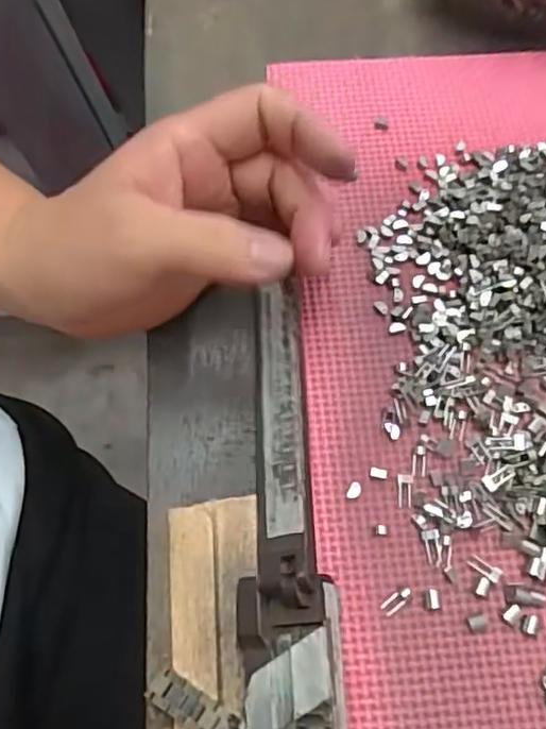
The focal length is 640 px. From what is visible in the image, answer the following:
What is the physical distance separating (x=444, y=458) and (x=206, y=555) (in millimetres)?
100

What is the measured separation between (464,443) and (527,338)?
55 millimetres

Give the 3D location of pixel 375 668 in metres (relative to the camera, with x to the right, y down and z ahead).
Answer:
(0.036, 0.108, 0.215)

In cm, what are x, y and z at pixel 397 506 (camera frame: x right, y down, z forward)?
(4.7, 5.6, 24.0)

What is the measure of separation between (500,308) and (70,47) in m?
0.499

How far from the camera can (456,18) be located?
0.380 m

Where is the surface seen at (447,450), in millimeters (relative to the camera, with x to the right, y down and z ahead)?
(68, 36, 250)

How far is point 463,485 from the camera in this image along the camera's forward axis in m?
0.243

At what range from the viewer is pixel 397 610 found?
223mm

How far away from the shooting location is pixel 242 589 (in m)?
0.221

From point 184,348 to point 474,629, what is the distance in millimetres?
167

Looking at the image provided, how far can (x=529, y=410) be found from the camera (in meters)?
0.256

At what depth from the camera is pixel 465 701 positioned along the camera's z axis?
21.2 centimetres

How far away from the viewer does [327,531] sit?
236 millimetres

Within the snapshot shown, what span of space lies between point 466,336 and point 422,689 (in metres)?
0.139

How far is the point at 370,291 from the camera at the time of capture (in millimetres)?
281

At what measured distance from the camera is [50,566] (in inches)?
12.91

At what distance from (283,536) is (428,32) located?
1.022 ft
